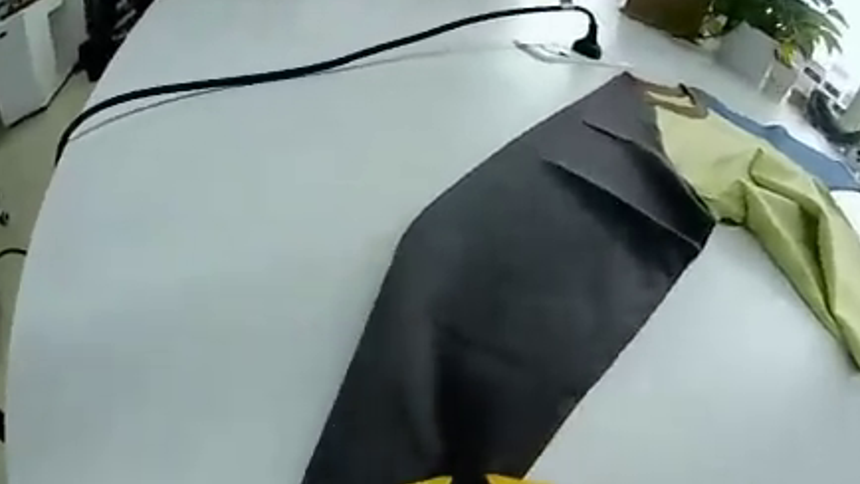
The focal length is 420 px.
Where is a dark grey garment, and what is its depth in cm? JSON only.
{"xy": [528, 276], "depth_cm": 17.9}
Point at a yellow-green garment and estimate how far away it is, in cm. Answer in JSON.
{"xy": [752, 187], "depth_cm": 24.4}
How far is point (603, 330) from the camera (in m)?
0.172
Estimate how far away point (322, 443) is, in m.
0.120
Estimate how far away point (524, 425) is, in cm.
13.5
